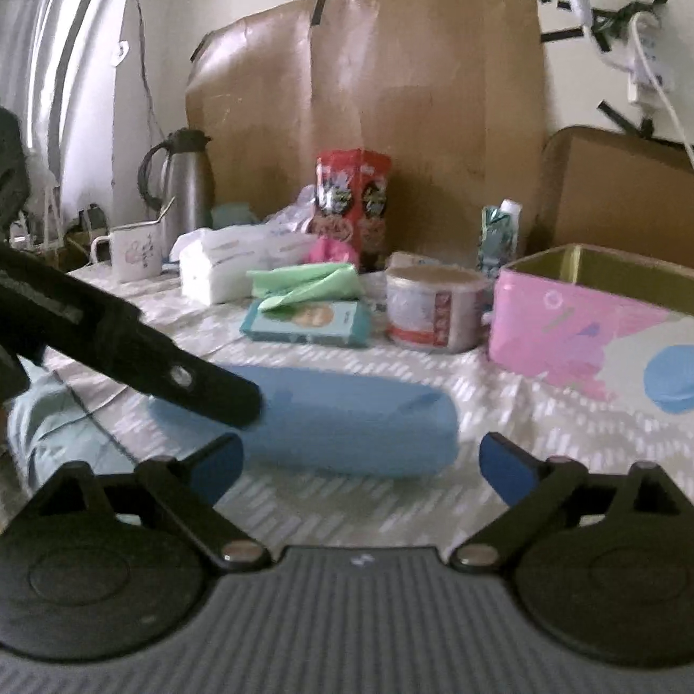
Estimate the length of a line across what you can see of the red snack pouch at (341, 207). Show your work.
Actual size ≈ 9.9 cm
Endpoints: (316, 206), (384, 211)
Apparent size = √((384 − 316)² + (211 − 206)²) = 68 px
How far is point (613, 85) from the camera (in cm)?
38.6
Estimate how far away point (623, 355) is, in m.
0.204
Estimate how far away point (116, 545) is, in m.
0.050
